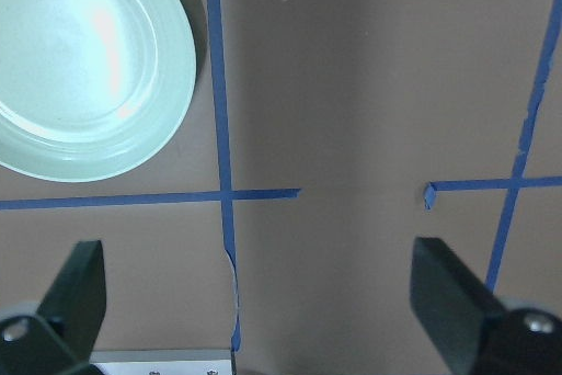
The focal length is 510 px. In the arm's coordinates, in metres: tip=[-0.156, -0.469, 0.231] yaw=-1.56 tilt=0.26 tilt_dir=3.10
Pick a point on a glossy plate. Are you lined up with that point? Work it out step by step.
Glossy plate: at (52, 44)
Spot straight below the gripper: (246, 36)
Offset right in the image ≈ -0.138 m
Offset up in the image ≈ -0.003 m
Image right, in the arm's axes = (cos(yaw), sin(yaw)) = (cos(-1.56), sin(-1.56)) = (0.011, -1.000)
Image up, in the arm's axes = (-sin(yaw), cos(yaw)) = (1.000, 0.011)
Move = offset right × image right + offset up × image up = -0.138 × (0.011, -1.000) + (-0.003) × (1.000, 0.011) = (-0.005, 0.138) m
New position = tip + move = (-0.156, -0.469) + (-0.005, 0.138) = (-0.161, -0.331) m
Distance to move = √((-0.005)² + 0.138²) = 0.138 m
Lined up (within 0.02 m)? 0.138 ≥ 0.02, so no
